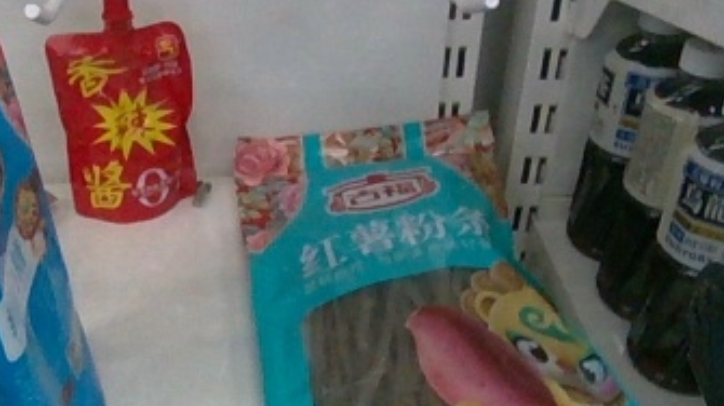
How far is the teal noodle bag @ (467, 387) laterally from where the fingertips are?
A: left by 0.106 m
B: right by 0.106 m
B

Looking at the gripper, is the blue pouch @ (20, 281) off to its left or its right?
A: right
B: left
B

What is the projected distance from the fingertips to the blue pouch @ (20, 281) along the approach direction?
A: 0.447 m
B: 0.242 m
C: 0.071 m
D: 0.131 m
B

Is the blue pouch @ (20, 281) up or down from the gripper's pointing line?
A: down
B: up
A

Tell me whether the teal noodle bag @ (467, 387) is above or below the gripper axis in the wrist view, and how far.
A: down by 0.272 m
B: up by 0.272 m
A

